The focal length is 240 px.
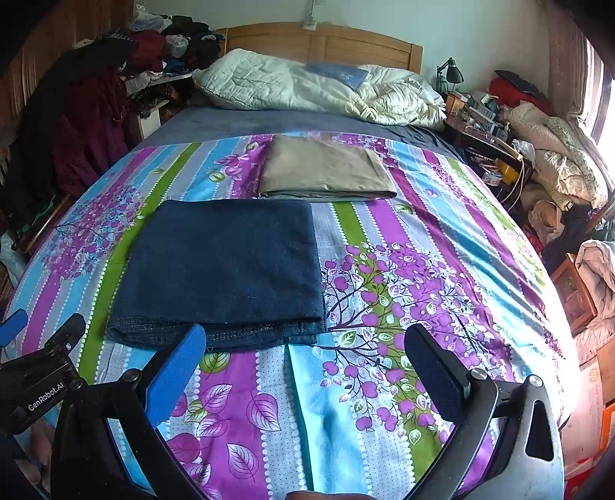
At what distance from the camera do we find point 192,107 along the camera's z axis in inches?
42.27

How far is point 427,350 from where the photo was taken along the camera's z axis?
0.085m

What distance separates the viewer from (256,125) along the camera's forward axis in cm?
88.3

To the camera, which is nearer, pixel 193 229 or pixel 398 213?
pixel 193 229

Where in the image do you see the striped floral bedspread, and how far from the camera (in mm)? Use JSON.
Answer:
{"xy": [423, 269], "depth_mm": 405}

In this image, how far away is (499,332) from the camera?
31.9 centimetres

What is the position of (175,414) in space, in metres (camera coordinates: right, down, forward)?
(-0.163, 0.193, 0.218)

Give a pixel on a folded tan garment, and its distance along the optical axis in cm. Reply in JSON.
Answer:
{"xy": [326, 169], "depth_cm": 57.9}

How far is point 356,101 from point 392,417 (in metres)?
1.281

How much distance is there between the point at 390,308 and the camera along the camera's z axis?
1.127 feet

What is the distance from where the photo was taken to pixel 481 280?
0.397 meters

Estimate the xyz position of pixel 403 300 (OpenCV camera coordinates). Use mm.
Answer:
(155, 66, 355)

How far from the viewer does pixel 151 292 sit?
0.291 meters

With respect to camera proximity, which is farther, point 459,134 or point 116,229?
point 459,134

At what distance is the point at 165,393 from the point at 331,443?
0.764 ft

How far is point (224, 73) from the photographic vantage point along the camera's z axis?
3.199 feet

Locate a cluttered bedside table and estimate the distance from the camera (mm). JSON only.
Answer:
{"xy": [488, 127], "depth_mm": 1065}

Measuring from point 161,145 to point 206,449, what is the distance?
0.994m

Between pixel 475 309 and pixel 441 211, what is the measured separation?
0.985 ft

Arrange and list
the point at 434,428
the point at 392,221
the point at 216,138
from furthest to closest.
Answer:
the point at 216,138 → the point at 392,221 → the point at 434,428
